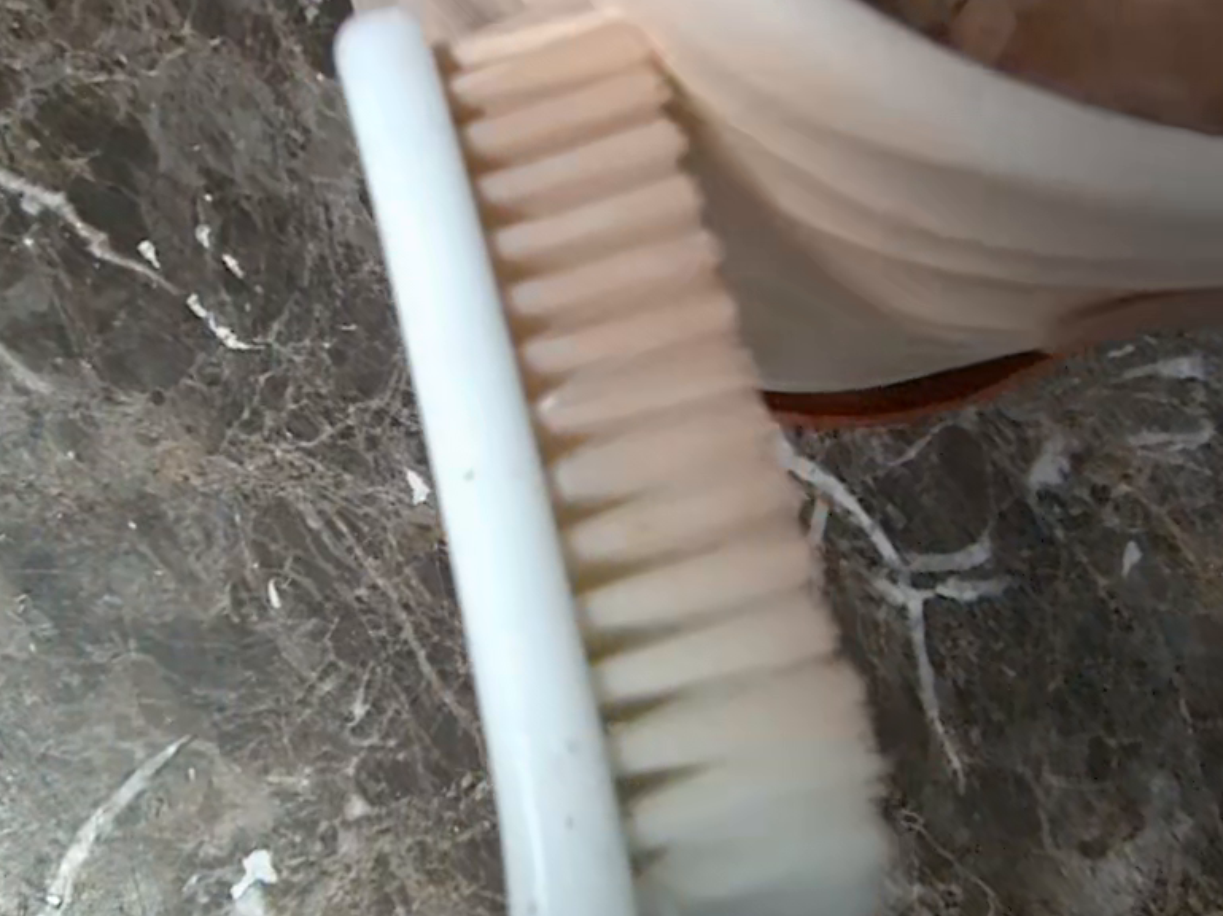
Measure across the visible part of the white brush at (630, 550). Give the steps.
True span ≈ 2.9 cm
Opposite edges: (455, 581), (798, 521)
Apparent span = √((798 - 455)² + (581 - 521)²) = 348 px
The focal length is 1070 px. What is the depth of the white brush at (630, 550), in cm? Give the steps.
Distance = focal length · true span / apparent span = 1070 · 2.9 / 348 = 8.9 cm
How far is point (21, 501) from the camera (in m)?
0.243
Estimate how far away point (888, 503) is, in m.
0.269
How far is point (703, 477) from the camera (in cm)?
8.9
